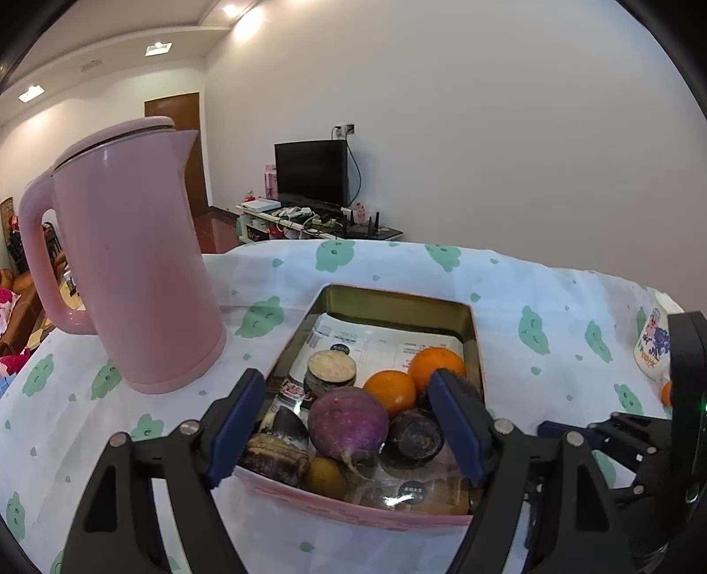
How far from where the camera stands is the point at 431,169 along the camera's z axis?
1.269m

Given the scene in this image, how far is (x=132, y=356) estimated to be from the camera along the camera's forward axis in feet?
0.586

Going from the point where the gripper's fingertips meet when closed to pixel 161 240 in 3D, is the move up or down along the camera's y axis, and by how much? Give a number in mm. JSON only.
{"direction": "up", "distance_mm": 82}

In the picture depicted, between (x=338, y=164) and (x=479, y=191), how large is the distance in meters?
0.856

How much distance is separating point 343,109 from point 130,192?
1.797 metres

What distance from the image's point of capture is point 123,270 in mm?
149

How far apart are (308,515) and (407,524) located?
6.3 cm

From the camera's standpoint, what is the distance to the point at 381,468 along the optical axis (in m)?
0.158

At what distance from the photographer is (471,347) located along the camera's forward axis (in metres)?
0.214

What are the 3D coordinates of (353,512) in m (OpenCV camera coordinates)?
(0.004, 0.104, 0.104)

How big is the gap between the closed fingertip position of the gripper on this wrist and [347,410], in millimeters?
33

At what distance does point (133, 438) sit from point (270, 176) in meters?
2.373

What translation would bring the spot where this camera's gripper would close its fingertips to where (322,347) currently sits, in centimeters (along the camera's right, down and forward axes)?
(-2.3, 0.9, 12.6)

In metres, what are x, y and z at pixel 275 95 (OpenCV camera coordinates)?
(-0.625, -1.836, 1.818)

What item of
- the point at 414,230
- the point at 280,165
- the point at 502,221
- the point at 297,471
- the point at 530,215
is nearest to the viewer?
the point at 297,471

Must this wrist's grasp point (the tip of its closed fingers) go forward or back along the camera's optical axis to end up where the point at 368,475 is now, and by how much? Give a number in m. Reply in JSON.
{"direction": "forward", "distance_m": 0.024}

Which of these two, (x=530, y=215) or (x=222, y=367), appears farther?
(x=530, y=215)

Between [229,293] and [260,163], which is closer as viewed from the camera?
[229,293]

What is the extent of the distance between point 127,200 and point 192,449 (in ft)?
0.563

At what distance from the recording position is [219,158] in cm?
299.0

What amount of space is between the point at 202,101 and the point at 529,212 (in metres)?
4.415

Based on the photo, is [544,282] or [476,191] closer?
[544,282]

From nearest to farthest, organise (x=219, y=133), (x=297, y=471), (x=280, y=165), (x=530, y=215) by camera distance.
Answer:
1. (x=297, y=471)
2. (x=530, y=215)
3. (x=280, y=165)
4. (x=219, y=133)

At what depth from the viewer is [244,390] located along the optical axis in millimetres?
94

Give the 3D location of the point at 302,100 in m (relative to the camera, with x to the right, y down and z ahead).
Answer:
(-0.342, -1.571, 1.655)

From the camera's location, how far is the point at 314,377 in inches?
7.21

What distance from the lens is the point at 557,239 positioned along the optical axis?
37.34 inches
